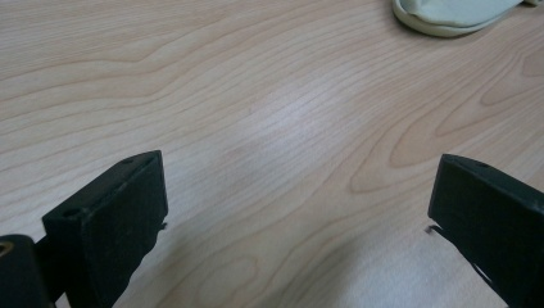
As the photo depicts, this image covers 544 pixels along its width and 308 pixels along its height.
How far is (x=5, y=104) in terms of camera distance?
12.3 cm

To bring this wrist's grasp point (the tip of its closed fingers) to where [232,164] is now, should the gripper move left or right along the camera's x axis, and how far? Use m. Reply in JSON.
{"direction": "left", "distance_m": 0.027}

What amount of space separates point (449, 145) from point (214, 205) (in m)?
0.129

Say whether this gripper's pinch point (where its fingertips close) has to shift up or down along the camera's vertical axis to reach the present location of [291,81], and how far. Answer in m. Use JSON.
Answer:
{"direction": "up", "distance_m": 0.049}

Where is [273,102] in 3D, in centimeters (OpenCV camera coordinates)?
(0.1, -2.8, 14.8)

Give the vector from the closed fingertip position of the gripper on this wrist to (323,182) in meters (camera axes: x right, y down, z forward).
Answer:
(0.014, 0.006, 0.014)

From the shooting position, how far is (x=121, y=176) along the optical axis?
0.232 feet

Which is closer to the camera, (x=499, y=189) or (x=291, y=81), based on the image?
(x=499, y=189)

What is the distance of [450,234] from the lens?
0.269 ft

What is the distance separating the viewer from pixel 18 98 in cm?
12.6

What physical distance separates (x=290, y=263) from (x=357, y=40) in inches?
5.95

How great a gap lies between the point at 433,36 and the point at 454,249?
157 millimetres

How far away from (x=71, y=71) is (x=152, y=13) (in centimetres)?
6.1

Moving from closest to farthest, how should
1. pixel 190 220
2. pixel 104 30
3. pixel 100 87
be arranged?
pixel 190 220, pixel 100 87, pixel 104 30

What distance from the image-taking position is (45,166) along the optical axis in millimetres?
112

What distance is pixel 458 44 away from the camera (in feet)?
0.667

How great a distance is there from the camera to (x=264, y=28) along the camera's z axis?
0.582 feet

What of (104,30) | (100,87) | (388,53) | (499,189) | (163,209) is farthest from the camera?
(388,53)

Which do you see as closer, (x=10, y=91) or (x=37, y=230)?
(x=37, y=230)

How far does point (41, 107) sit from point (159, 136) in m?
0.055

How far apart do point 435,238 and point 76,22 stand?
0.710 ft

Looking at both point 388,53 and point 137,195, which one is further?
point 388,53

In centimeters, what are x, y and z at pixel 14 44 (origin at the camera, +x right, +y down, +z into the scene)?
(-13.1, -5.6, 14.1)

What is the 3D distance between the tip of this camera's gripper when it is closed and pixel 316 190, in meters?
0.018

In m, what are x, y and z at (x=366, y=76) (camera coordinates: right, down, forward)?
(0.057, -0.048, 0.170)

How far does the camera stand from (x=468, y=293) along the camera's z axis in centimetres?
11.3

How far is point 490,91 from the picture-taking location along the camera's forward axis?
0.181 meters
